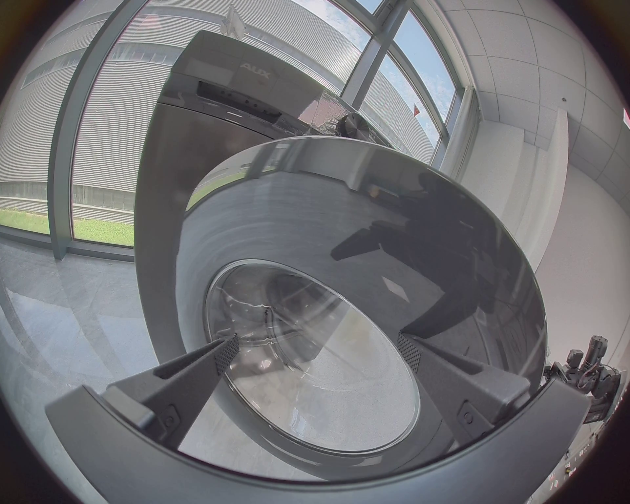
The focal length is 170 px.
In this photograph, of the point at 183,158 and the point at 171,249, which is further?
the point at 171,249

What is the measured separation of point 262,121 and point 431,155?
226.4cm

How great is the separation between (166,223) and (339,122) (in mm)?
314

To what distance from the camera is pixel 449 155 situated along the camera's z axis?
1.441 m

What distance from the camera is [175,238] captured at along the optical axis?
21.2cm

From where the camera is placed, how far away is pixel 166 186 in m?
0.176

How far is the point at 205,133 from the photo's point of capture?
0.169 metres

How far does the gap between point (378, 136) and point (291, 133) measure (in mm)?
192

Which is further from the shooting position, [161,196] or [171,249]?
[171,249]

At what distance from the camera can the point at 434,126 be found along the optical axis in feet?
4.574

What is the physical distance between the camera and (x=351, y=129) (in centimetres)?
24.4

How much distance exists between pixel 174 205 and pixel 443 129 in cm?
253.1

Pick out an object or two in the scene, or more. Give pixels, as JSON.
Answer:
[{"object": "round glass pane", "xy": [316, 368]}]

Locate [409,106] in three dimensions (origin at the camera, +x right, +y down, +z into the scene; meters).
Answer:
(0.852, -1.304, 1.114)

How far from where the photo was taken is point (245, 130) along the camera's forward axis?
0.623 feet

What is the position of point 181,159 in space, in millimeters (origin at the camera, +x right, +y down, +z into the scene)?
(-174, -120, 171)

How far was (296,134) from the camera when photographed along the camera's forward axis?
22.2cm
